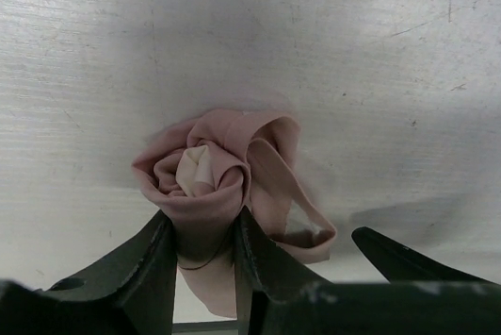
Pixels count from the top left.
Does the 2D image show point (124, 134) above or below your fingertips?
above
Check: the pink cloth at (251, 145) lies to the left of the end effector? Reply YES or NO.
NO
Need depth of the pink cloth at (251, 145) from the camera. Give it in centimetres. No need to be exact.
about 14 centimetres
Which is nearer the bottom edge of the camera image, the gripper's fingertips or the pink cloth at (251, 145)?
the gripper's fingertips
